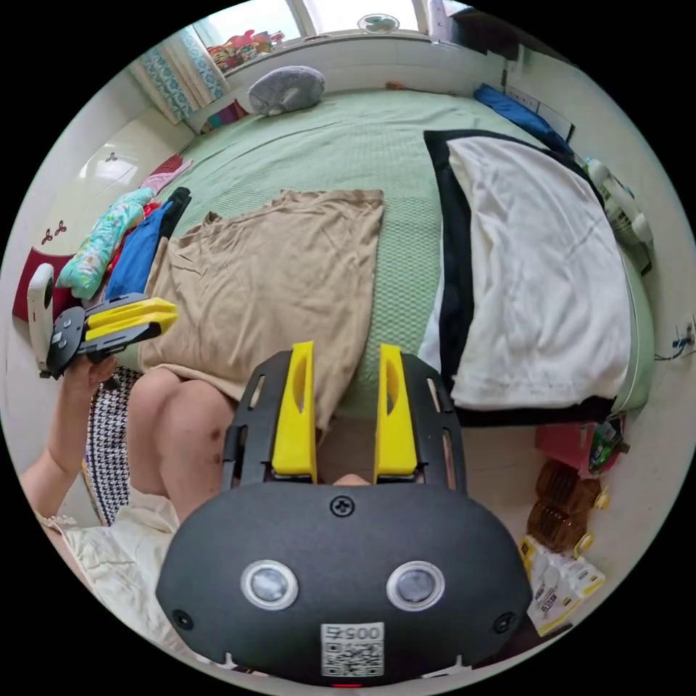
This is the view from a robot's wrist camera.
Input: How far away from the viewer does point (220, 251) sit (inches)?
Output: about 11.8 in
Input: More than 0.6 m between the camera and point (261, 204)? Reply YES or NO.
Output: NO
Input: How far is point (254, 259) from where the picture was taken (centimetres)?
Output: about 27.1 cm
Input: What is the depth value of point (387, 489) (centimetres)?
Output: about 4.8 cm
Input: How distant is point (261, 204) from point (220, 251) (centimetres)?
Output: about 11.9 cm
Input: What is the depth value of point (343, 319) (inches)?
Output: about 8.7 in
